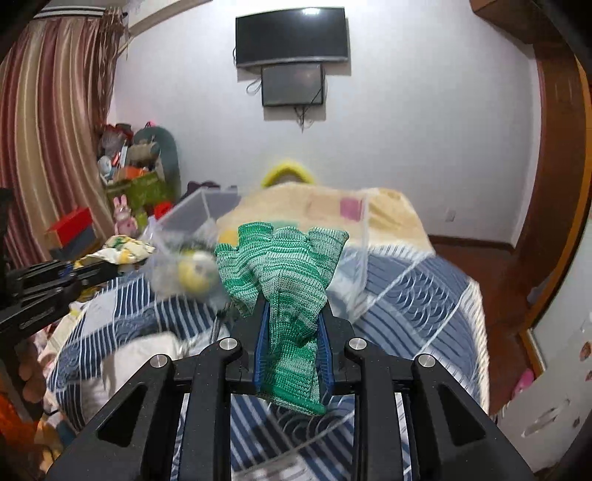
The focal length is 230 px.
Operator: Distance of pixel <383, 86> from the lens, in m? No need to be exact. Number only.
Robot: 1.13
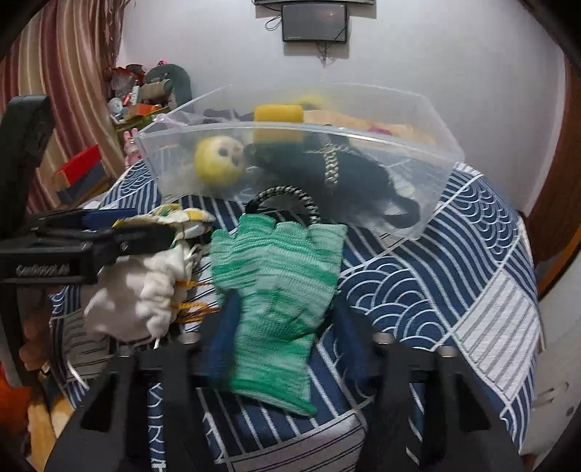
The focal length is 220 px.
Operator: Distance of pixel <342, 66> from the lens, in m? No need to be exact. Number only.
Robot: 1.06
